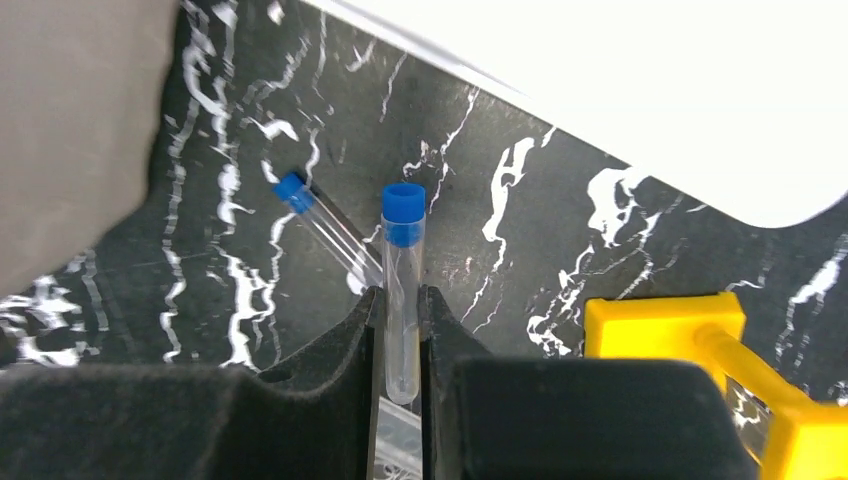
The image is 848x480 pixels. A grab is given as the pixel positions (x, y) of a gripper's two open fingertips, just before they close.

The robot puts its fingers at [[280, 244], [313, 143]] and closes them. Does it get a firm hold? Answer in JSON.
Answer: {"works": false, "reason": "slips"}

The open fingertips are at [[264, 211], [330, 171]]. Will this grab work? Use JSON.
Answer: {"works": false, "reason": "blocked"}

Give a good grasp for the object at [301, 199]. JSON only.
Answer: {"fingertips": [[271, 155], [320, 231]]}

